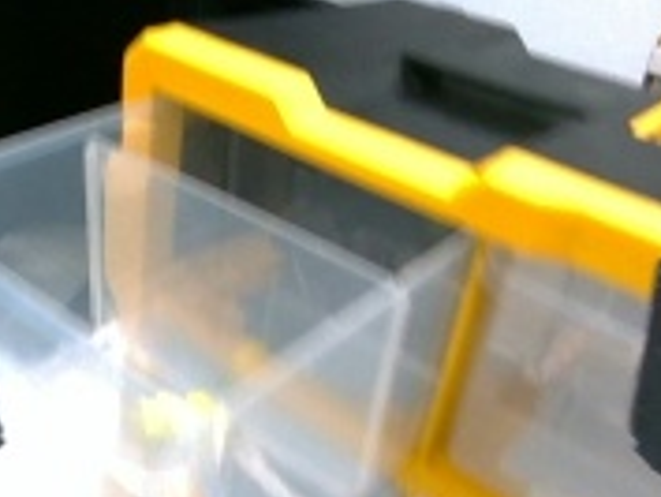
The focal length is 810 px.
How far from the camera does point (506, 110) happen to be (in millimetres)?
257

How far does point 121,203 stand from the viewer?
0.795 feet

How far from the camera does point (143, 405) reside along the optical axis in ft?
0.494

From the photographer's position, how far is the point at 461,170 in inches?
8.02

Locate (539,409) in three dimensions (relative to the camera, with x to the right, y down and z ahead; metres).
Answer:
(0.054, 0.042, 0.220)

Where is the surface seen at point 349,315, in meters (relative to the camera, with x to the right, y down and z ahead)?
(0.003, 0.014, 0.172)

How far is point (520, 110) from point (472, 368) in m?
0.081

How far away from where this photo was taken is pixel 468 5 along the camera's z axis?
138.7 centimetres

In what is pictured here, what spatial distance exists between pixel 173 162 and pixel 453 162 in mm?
108

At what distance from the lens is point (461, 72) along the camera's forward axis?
0.869 feet

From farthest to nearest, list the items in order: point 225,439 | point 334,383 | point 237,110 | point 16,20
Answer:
point 16,20, point 237,110, point 334,383, point 225,439

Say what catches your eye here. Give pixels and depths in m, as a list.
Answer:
- drawer (203,308): 0.240 m

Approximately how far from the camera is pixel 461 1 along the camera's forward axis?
1.387 m

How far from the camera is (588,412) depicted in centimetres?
21.1

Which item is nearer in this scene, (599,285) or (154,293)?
(599,285)

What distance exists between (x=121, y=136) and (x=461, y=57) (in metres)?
0.116

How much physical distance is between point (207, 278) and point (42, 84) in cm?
129.4

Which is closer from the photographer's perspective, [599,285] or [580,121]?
[599,285]
